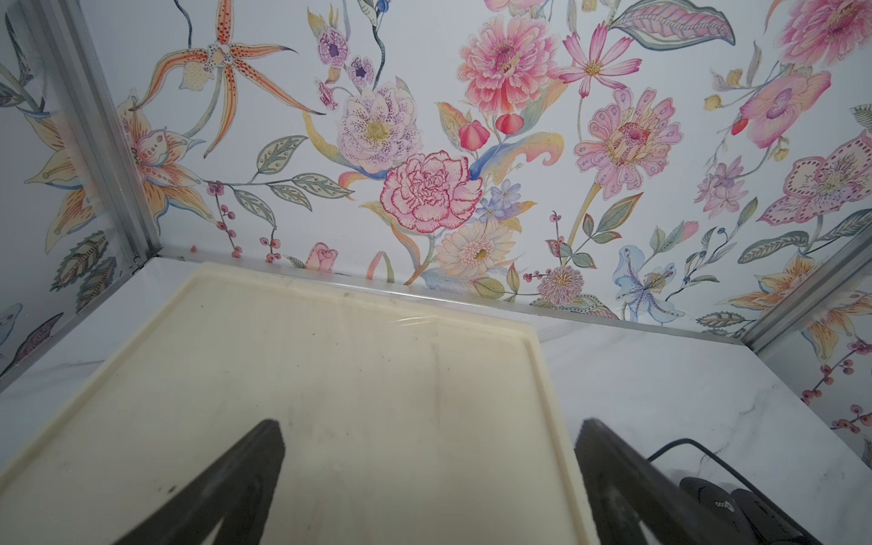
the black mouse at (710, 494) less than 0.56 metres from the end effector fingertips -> yes
